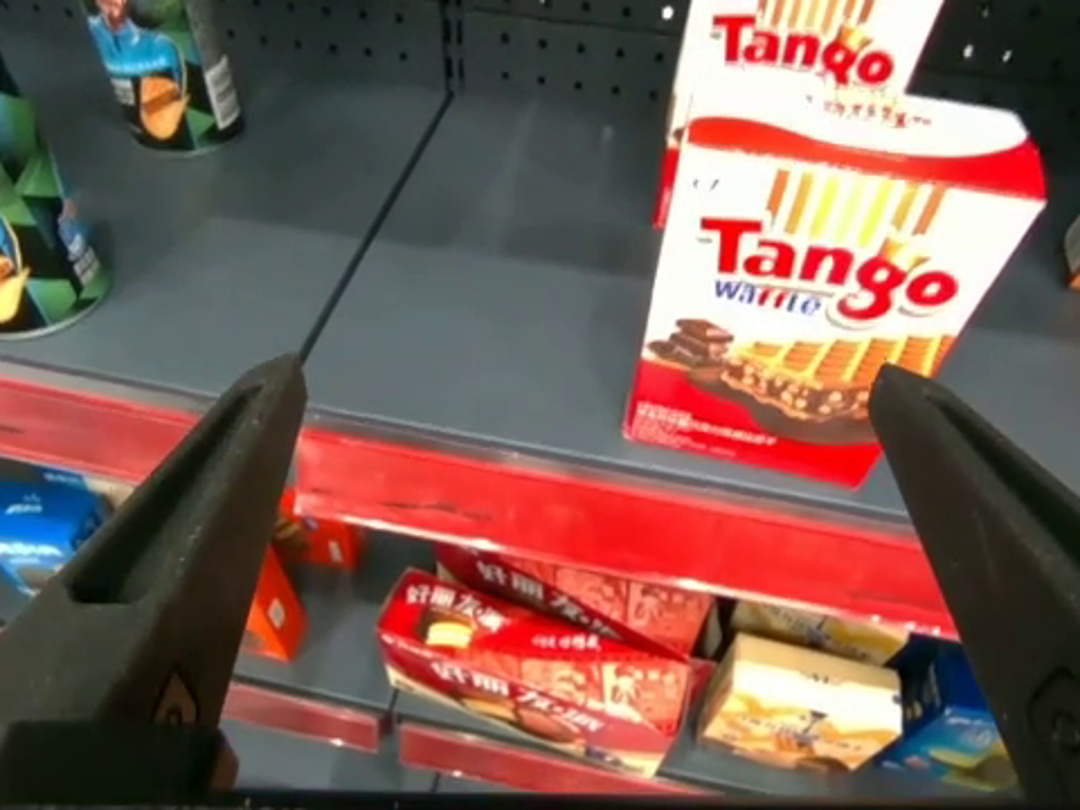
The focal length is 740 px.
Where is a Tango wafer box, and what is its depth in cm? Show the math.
Position in the image: (856, 205)
Edge pixels: (664, 243), (973, 308)
Span in the image = sqrt((973 - 664)**2 + (308 - 243)**2) = 316 px
Physical span ~ 9.8 cm
Depth = focal length * physical span / span in the image = 740 * 9.8 / 316 = 22.9 cm
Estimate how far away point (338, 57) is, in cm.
51.8
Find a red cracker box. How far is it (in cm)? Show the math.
Position in the image: (487, 655)
Edge pixels: (380, 622), (679, 726)
Span in the image = sqrt((679 - 380)**2 + (726 - 622)**2) = 317 px
Physical span ~ 24.7 cm
Depth = focal length * physical span / span in the image = 740 * 24.7 / 317 = 57.7 cm
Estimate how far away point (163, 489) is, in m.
0.09
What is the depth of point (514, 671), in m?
0.58
